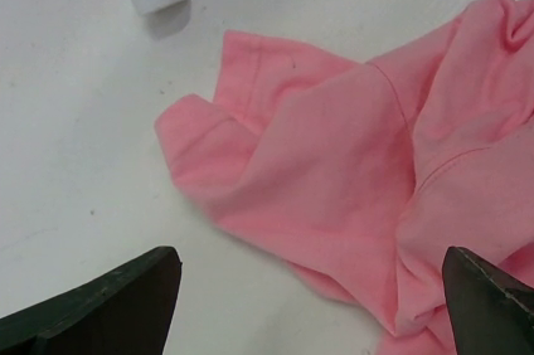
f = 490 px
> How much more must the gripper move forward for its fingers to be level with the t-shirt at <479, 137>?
Still 0.072 meters.
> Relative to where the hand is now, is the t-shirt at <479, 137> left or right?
Right!
